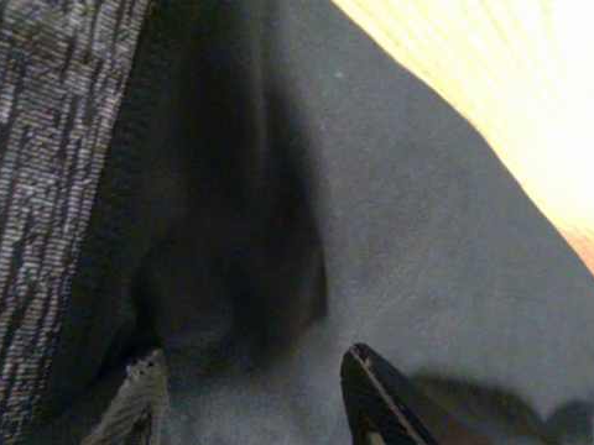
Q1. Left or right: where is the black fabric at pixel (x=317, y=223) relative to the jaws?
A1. right

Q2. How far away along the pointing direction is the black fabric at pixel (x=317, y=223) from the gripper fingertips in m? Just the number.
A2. 0.044

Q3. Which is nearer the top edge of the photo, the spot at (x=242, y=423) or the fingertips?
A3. the fingertips

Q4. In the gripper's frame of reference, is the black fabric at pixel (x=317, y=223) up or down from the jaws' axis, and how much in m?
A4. up by 0.016

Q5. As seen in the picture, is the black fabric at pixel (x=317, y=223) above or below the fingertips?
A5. above

